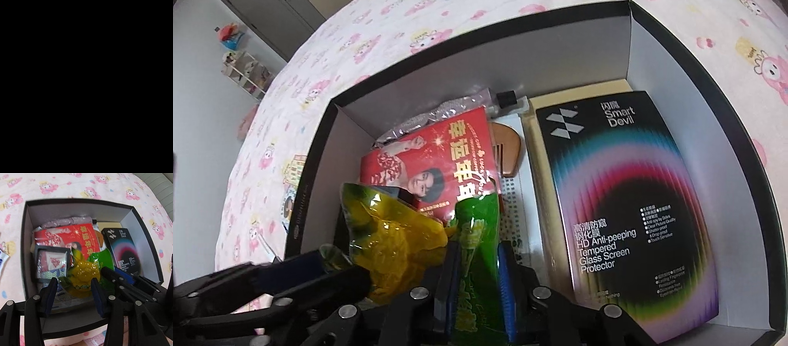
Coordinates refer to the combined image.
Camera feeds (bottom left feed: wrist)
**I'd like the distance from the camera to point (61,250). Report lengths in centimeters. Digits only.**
17.3

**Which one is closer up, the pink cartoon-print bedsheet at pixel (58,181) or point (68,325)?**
point (68,325)

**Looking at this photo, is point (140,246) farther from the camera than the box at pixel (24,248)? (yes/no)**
yes

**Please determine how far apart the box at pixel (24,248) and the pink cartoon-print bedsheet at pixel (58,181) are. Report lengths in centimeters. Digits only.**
37.2

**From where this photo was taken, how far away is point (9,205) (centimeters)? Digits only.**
18.8

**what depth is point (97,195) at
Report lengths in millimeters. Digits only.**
320

